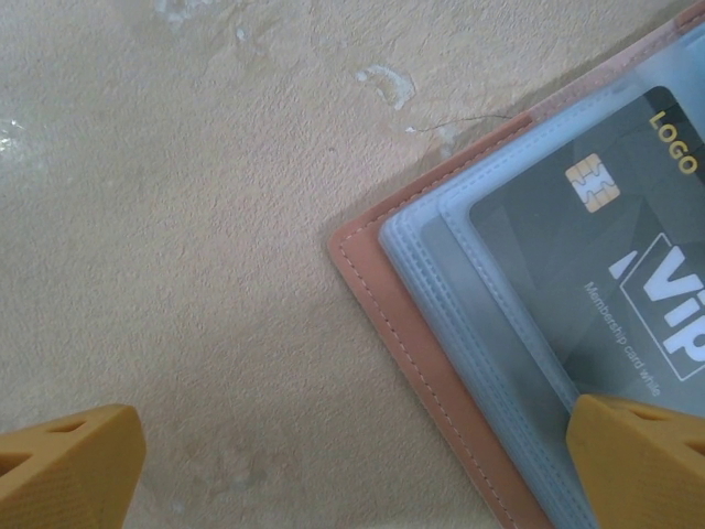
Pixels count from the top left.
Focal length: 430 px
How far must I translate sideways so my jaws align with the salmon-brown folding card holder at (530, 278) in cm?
3.9 cm right
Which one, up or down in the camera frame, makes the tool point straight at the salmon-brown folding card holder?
up
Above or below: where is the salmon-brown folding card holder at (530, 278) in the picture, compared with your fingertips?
above
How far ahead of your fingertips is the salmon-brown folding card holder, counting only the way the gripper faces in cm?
1.4 cm
